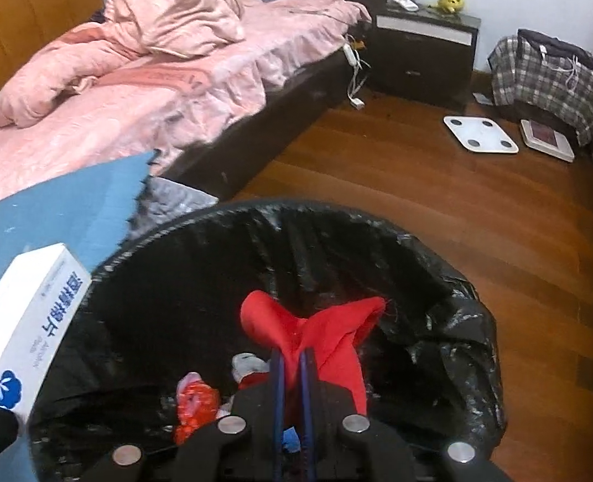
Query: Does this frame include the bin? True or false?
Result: True.
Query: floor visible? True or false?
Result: True.
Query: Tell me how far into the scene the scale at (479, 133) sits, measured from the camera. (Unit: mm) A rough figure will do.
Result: 1327 mm.
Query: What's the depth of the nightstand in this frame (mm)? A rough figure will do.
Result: 1315 mm.
